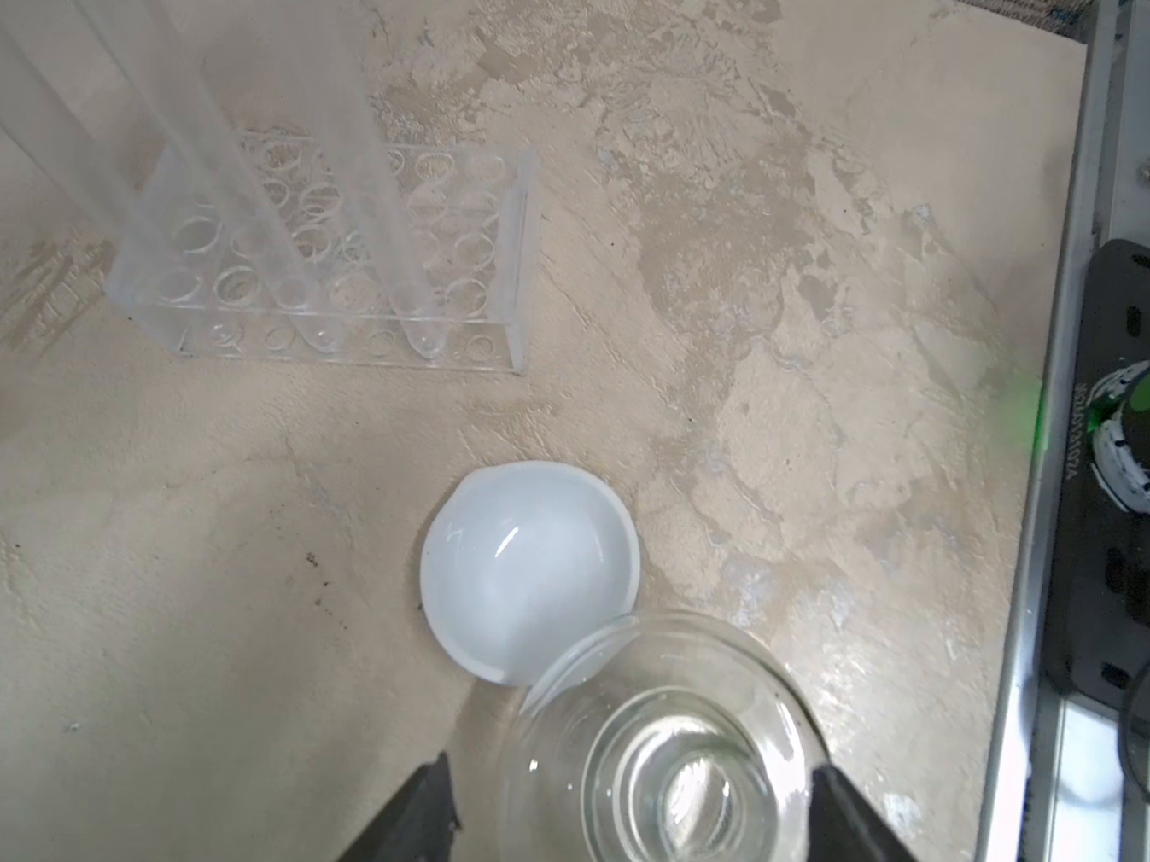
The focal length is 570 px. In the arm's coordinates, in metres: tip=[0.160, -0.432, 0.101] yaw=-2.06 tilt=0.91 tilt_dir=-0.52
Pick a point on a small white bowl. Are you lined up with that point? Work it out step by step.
Small white bowl: pixel (528, 579)
Where the gripper would land if lowered vertically: (618, 794)
Offset right in the picture ≈ -0.028 m
Offset up in the picture ≈ 0.057 m
Picture right, in the arm's axes = (cos(yaw), sin(yaw)) = (cos(-2.06), sin(-2.06)) = (-0.470, -0.883)
Picture up, in the arm's axes = (-sin(yaw), cos(yaw)) = (0.883, -0.470)
Move = offset right × picture right + offset up × picture up = -0.028 × (-0.470, -0.883) + 0.057 × (0.883, -0.470) = (0.063, -0.002) m
New position = tip + move = (0.160, -0.432) + (0.063, -0.002) = (0.223, -0.434) m
Length of the move = √(0.063² + (-0.002)²) = 0.063 m
Lined up (within 0.02 m)? 0.063 ≥ 0.02, so no
